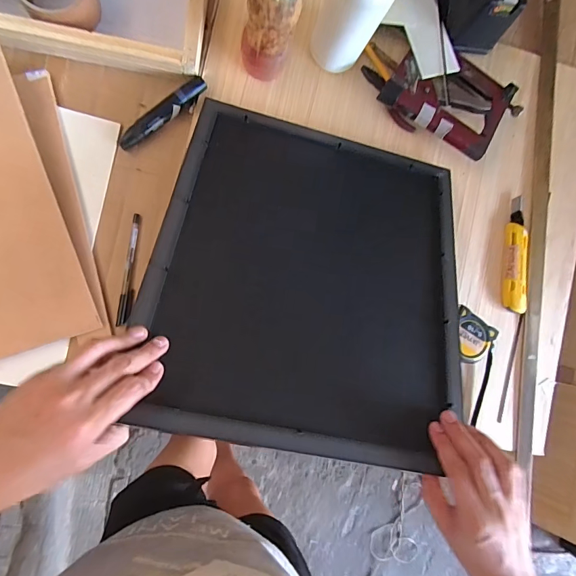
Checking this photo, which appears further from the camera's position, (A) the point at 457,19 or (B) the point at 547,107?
(B) the point at 547,107

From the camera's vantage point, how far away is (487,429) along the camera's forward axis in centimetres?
56.6

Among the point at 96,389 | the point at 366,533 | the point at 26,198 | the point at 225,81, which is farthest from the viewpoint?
the point at 366,533

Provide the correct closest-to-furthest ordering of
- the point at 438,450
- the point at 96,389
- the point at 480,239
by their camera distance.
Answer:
the point at 96,389
the point at 438,450
the point at 480,239

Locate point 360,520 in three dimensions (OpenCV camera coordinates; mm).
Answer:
(250, 805, 1352)

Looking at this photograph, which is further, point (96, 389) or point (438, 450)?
point (438, 450)

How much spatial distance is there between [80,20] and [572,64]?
0.719m

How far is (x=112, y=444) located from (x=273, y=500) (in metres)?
1.142

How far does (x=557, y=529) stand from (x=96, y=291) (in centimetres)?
146.6

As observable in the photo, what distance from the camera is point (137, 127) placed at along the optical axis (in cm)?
49.4

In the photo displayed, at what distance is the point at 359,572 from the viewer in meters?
1.361

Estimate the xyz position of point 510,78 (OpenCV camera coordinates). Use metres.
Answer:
(0.331, -0.311, 0.580)

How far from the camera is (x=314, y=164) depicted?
0.505 m

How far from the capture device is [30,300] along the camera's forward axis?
47.6 cm

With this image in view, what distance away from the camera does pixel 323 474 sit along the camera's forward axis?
4.418ft

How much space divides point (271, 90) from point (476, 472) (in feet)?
1.667

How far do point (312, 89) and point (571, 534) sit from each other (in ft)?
4.662

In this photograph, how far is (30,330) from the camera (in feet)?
1.584

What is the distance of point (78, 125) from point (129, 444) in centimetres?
106.1

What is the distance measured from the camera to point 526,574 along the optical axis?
35.7 cm

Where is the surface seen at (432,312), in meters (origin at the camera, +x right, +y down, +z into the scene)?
(0.165, 0.027, 0.446)

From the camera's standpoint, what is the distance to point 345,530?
4.431ft

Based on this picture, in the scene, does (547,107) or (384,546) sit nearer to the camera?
(547,107)
